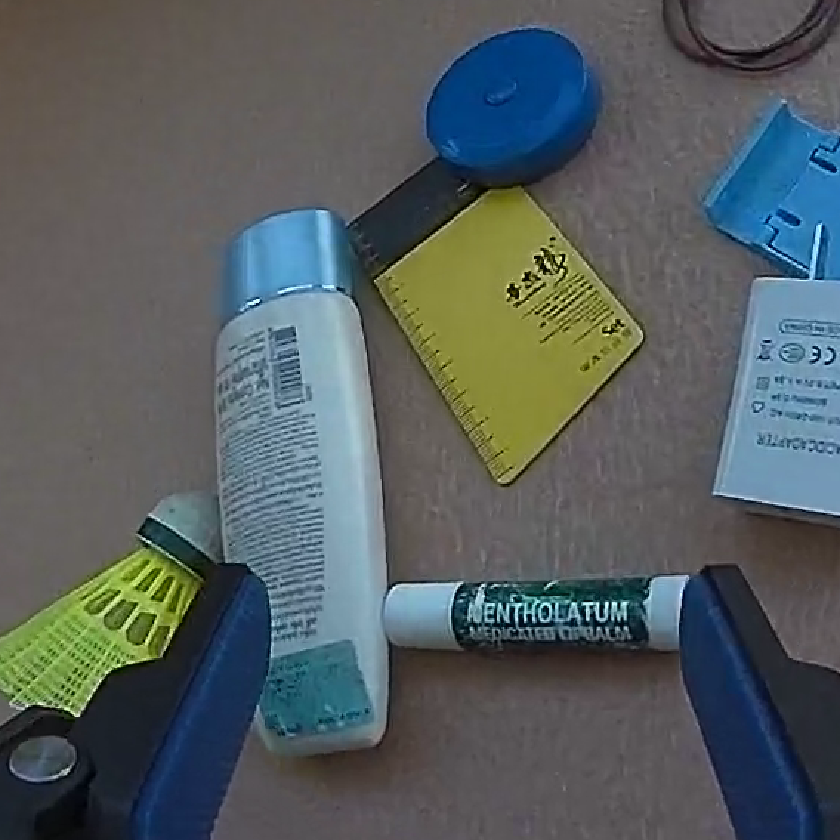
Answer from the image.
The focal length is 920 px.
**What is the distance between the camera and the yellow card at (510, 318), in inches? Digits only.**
9.3

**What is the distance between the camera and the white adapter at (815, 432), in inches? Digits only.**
6.5

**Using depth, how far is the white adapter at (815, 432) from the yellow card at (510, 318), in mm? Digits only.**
93

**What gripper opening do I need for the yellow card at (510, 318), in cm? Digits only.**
4.9

